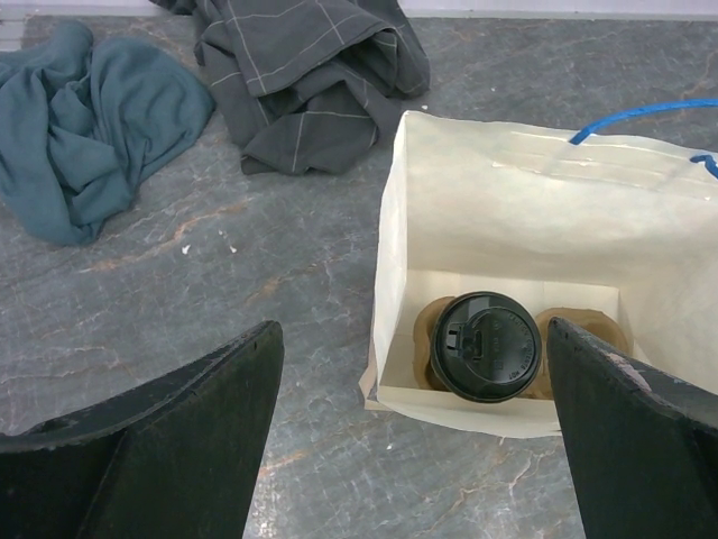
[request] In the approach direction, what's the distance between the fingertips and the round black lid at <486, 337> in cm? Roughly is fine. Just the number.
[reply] 12
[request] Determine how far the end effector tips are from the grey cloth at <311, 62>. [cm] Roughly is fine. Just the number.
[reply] 44
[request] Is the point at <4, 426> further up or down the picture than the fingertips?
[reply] Down
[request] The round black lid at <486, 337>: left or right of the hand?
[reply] right
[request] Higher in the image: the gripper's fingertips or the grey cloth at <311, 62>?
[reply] The grey cloth at <311, 62>
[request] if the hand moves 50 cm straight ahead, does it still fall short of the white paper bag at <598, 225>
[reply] Nope
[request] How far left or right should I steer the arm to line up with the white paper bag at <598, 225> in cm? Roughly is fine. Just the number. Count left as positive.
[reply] -14
